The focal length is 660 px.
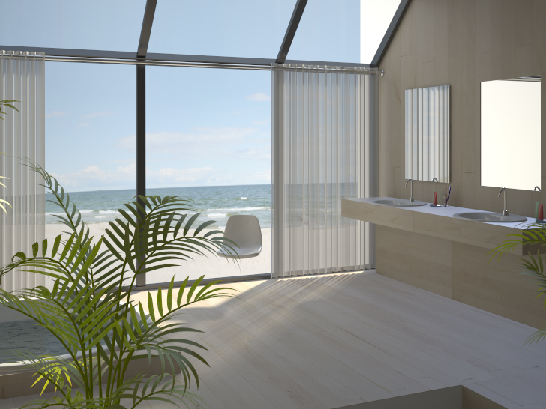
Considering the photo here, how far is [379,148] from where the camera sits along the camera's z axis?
6917mm

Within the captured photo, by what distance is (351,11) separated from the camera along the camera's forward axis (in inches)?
653

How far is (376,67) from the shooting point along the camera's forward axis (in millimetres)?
6838

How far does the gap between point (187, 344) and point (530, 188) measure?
279cm

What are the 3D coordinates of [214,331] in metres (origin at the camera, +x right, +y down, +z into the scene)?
(-0.42, 0.90, 4.85)

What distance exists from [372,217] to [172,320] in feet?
6.86

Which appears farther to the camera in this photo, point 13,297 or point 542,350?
point 542,350

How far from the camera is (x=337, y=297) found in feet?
19.2

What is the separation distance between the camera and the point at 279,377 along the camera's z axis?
3939mm

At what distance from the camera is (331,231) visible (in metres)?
6.70

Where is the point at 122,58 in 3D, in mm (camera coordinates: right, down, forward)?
(-1341, -1304, 5811)

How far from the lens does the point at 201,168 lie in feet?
54.3

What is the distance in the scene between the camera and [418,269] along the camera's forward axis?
621cm

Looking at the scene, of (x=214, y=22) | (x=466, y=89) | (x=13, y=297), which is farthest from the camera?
(x=214, y=22)

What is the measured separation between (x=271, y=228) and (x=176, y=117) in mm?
10402

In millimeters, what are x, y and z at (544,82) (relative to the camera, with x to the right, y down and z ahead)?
(2003, -905, 4853)

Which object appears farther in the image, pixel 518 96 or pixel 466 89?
pixel 466 89

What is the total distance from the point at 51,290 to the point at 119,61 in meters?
11.2

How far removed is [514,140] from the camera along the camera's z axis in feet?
17.0

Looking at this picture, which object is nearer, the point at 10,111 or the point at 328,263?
the point at 10,111

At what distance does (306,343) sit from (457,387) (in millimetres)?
1105

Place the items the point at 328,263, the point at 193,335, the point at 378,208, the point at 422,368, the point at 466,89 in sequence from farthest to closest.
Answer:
1. the point at 328,263
2. the point at 378,208
3. the point at 466,89
4. the point at 193,335
5. the point at 422,368

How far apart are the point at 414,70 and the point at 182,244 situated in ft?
14.8
